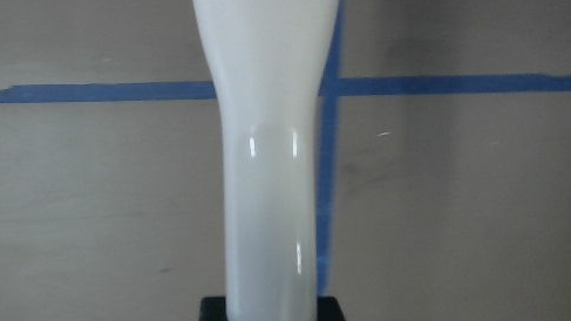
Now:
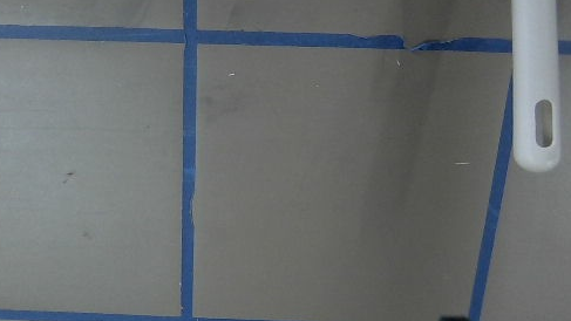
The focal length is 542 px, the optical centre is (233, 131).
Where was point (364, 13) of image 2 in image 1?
[560, 47]
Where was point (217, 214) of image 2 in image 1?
[359, 312]
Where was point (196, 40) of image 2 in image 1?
[338, 92]
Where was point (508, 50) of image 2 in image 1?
out of view
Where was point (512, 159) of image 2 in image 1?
out of view
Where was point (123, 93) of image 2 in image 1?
hidden
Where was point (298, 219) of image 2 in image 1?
[464, 312]
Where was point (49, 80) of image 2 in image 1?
[142, 152]
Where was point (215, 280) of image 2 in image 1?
out of view
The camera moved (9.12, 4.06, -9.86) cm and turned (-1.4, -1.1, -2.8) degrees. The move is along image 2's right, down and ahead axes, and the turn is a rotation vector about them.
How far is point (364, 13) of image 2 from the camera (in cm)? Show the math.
Same point in image 1: (560, 47)
Lens distortion: small
With the camera's turn undone = (560, 47) rotated by (1.4, 1.1, 2.8) degrees = (580, 49)
Parallax in x = 580 - 364 = 216 px
Pixels from centre = 580 - 233 = 347 px
Depth = (focal length × move right - pixels from centre × move ahead) / parallax = (542 × 9.12 - 347 × (-9.86)) / 216 = (4943.04 - (-3421.42)) / 216 = 8364.46 / 216 = 38.7 cm
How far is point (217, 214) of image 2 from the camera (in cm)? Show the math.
Same point in image 1: (359, 312)
Lens distortion: small
With the camera's turn undone = (359, 312) rotated by (1.4, 1.1, 2.8) degrees = (360, 304)
Parallax in x = 360 - 217 = 143 px
Pixels from centre = 360 - 233 = 127 px
Depth = (focal length × move right - pixels from centre × move ahead) / parallax = (542 × 9.12 - 127 × (-9.86)) / 143 = (4943.04 - (-1252.22)) / 143 = 6195.26 / 143 = 43.3 cm
